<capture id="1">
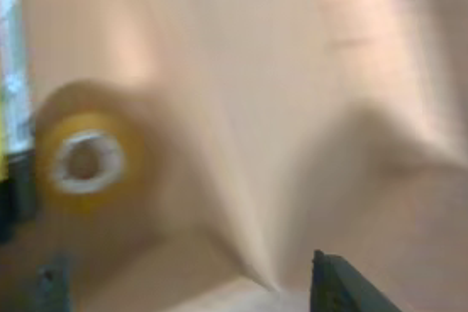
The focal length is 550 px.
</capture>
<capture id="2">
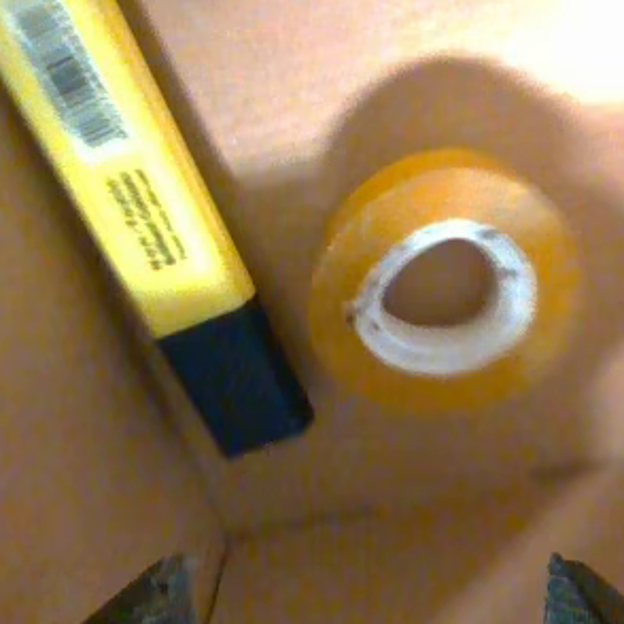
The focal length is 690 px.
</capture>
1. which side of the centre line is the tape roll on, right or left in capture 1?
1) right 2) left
2
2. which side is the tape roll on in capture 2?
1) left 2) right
2
